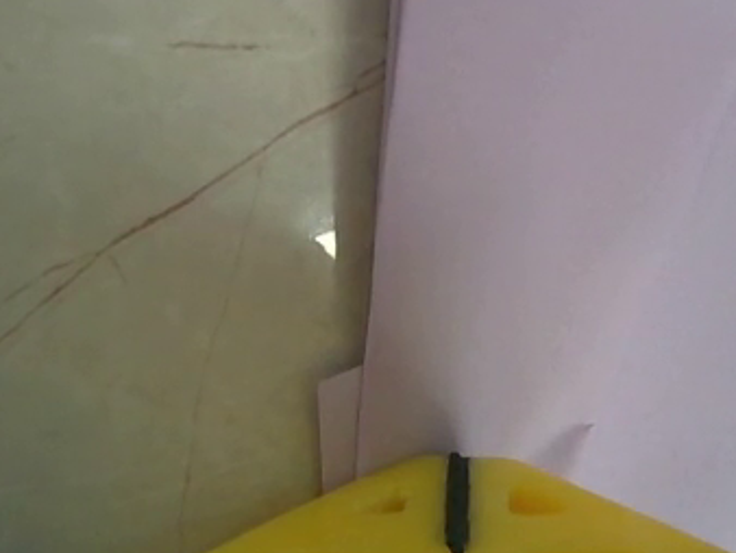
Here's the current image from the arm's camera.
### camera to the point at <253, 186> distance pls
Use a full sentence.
The camera's distance to the point at <253, 186> comes out to 72 mm.

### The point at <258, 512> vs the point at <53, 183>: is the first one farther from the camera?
Yes

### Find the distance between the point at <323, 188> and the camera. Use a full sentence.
Measured from the camera, the point at <323, 188> is 75 mm away.

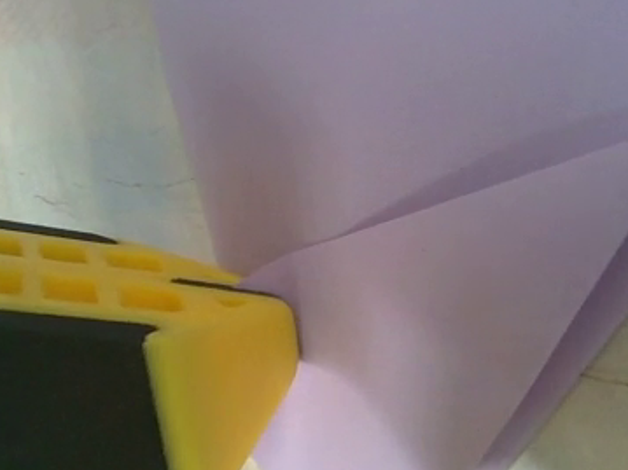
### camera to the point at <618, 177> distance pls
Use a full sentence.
The camera's distance to the point at <618, 177> comes out to 82 mm.

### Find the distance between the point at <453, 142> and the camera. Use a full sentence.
Measured from the camera, the point at <453, 142> is 97 mm away.

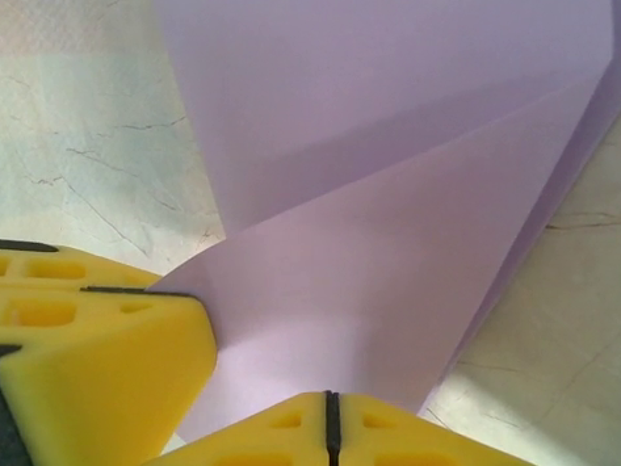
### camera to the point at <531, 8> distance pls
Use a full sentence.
The camera's distance to the point at <531, 8> comes out to 71 mm.

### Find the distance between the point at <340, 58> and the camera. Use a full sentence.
Measured from the camera, the point at <340, 58> is 96 mm away.

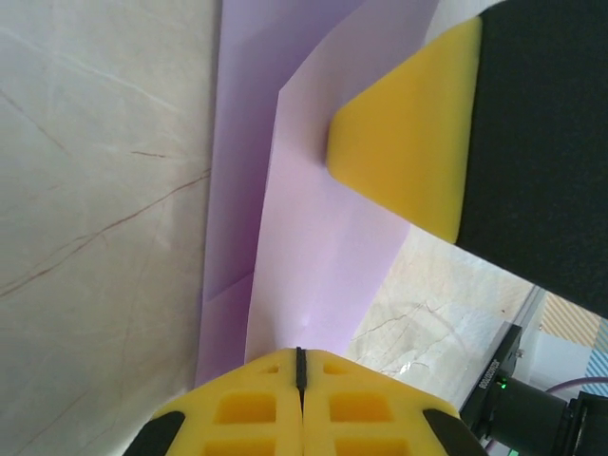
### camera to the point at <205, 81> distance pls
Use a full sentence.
The camera's distance to the point at <205, 81> comes out to 80 mm.

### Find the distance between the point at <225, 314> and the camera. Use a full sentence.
Measured from the camera, the point at <225, 314> is 98 mm away.

